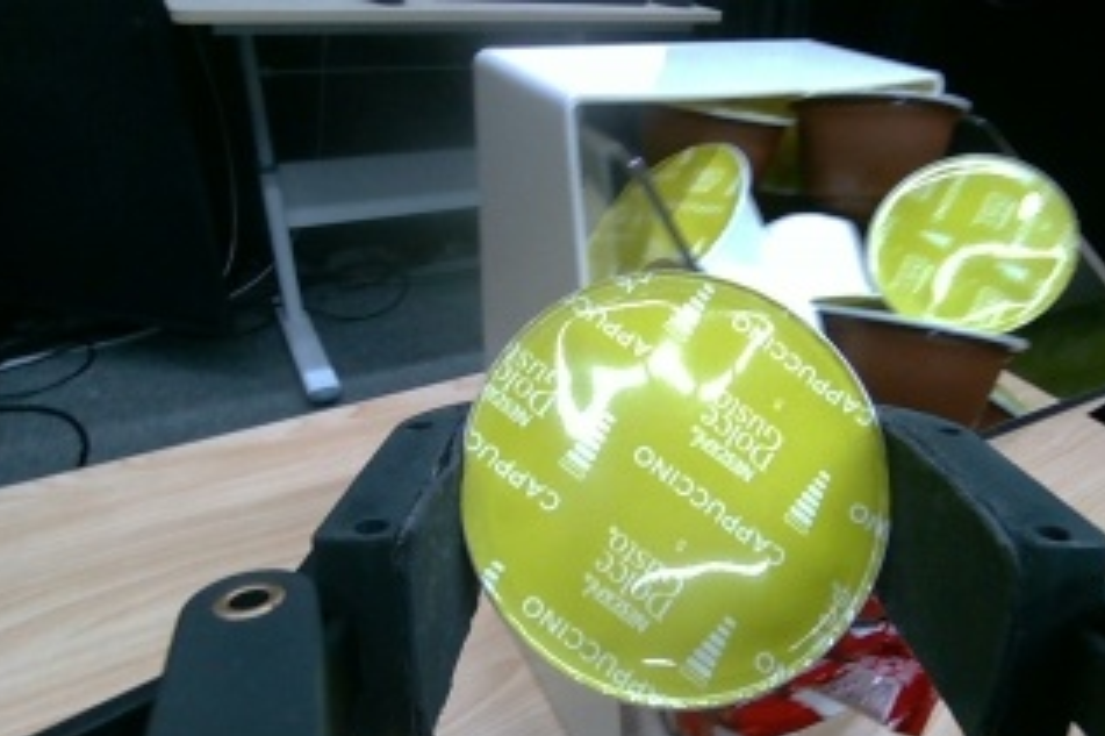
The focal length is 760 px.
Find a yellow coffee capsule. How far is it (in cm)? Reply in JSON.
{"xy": [674, 472], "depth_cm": 8.9}
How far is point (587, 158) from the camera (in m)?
0.191
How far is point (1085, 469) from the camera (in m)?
0.499
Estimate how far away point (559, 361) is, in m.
0.091
